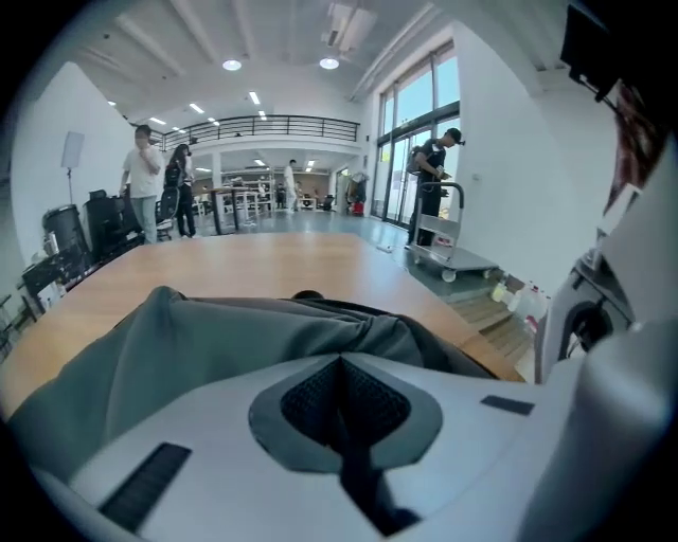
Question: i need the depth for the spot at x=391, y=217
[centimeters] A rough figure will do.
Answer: 432 cm

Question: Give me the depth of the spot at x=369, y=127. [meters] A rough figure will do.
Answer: 3.99 m

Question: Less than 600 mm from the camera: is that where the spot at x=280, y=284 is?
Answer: yes

